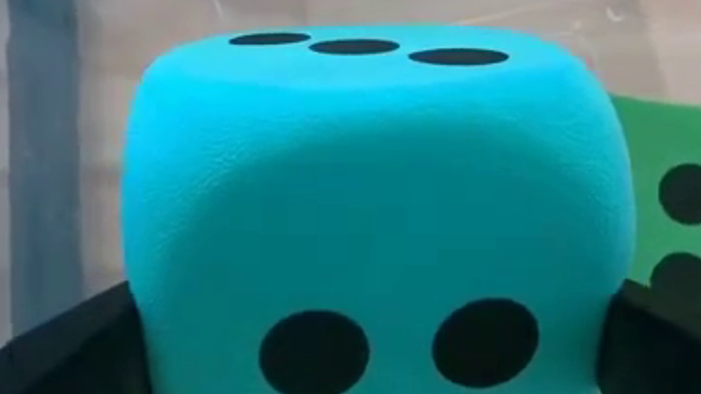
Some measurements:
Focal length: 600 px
fingertip move to the teal die ... 0.4 cm left, then 1.7 cm up, then 2.2 cm back.
